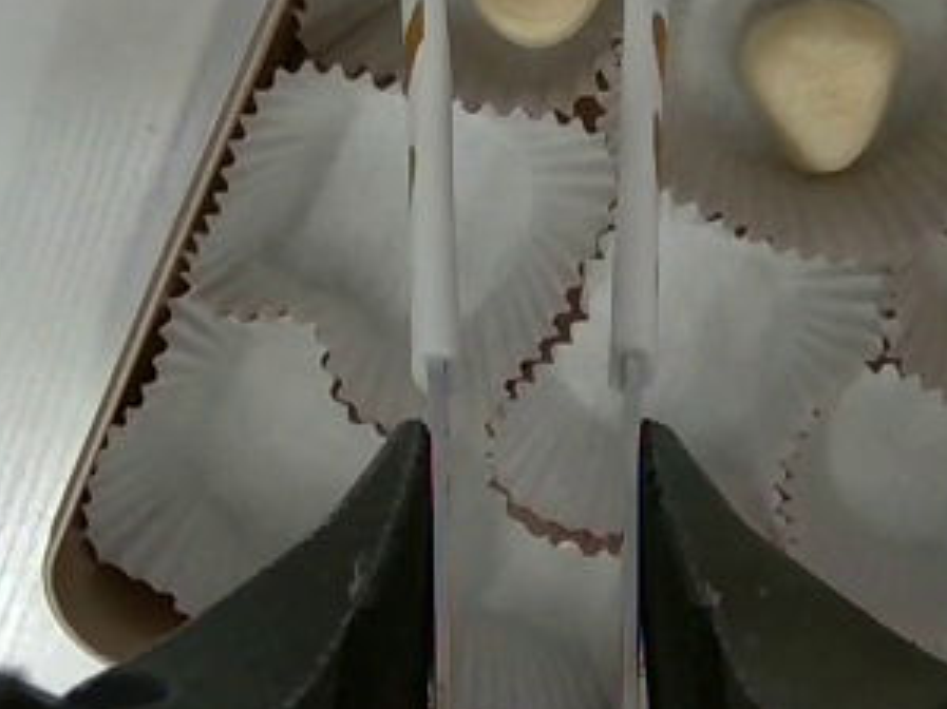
Tell me the distance from the viewpoint to the chocolate. Reply in plain English.
Its depth is about 8.9 in.

Is the chocolate's width under 0.6 in? (yes/no)
no

